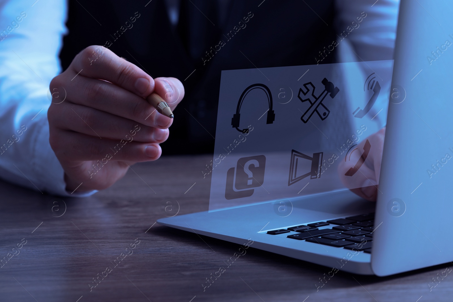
(1) Estimate how far from the lens the laptop keyboard at (336,233) is.
Solution: I'd say 46.5 centimetres.
